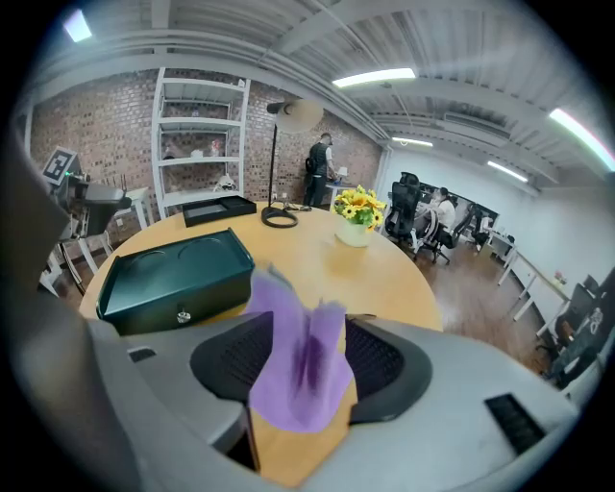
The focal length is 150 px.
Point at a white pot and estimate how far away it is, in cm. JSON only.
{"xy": [356, 234], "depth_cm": 45.8}
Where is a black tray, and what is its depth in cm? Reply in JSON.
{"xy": [227, 204], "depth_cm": 65.1}
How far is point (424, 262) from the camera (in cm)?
210.1
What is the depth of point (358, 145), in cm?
393.4
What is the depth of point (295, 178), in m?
3.046
